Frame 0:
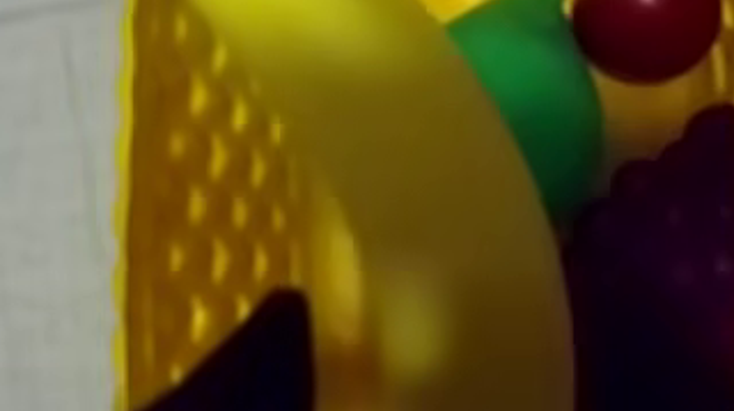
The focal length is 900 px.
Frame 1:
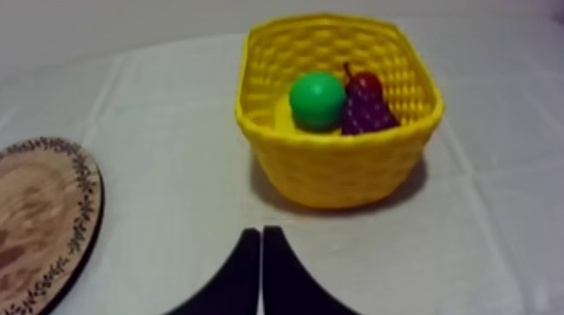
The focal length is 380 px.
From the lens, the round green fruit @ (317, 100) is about 37.6 cm away.
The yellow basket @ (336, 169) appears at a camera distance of 28.7 cm.
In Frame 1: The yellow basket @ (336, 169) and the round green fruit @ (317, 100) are 11.1 cm apart.
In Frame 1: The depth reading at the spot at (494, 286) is 27.1 cm.
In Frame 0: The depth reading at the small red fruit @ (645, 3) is 24.3 cm.
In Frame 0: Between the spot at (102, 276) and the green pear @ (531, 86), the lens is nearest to the green pear @ (531, 86).
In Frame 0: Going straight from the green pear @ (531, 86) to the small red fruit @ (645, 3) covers 4.8 cm.
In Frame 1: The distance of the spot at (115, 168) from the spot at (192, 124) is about 10.8 cm.
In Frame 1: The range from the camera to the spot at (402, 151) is 28.4 cm.
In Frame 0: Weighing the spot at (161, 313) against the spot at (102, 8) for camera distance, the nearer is the spot at (161, 313).
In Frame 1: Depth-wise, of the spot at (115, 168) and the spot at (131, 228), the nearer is the spot at (131, 228).
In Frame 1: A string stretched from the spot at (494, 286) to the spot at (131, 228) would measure 34.0 cm.
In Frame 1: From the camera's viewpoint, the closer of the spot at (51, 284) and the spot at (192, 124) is the spot at (51, 284).
